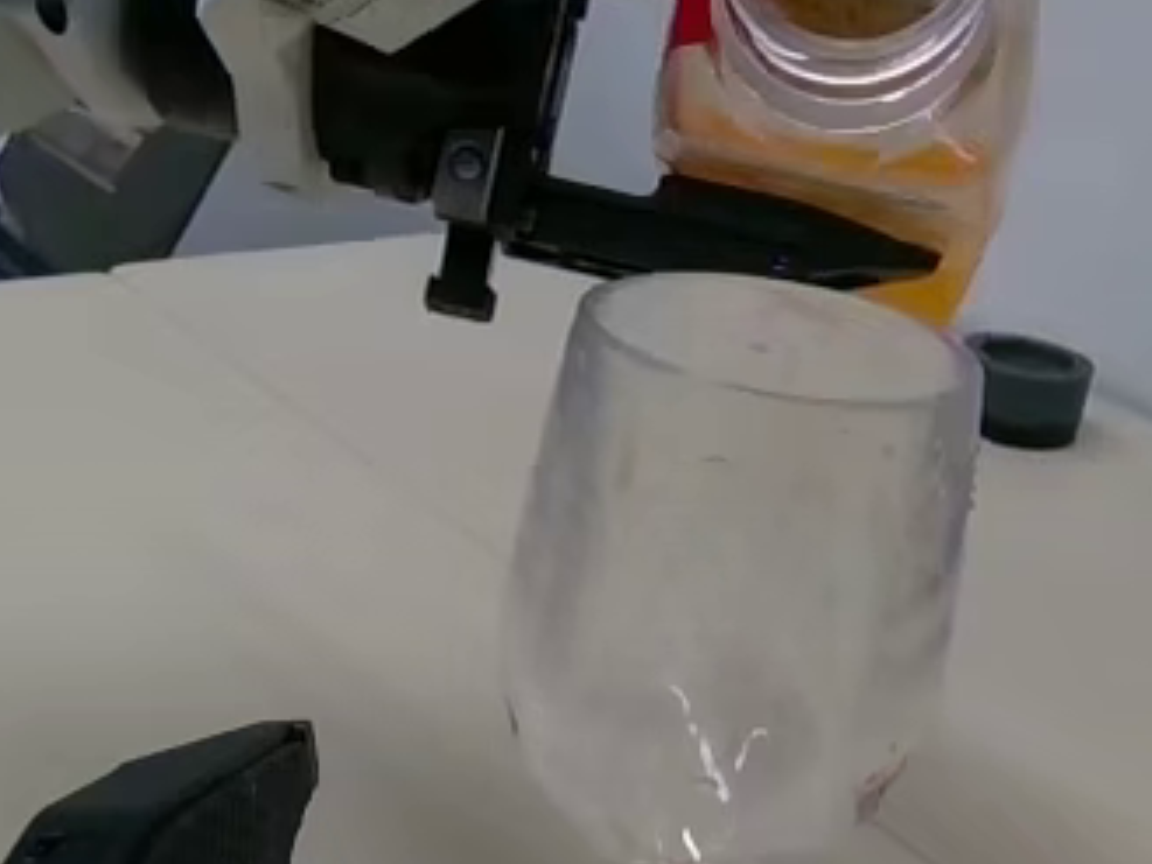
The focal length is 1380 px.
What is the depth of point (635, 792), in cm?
21.5
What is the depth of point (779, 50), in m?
0.21
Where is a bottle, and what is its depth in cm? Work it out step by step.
Position in the image: (852, 29)
Edge pixels: (675, 14), (1023, 98)
Size in the image = √((1023 - 675)² + (98 - 14)²) = 358 px
Physical size ≈ 5.7 cm
Distance from the camera = focal length · physical size / size in the image = 1380 · 5.7 / 358 = 22.0 cm
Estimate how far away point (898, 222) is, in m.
0.23
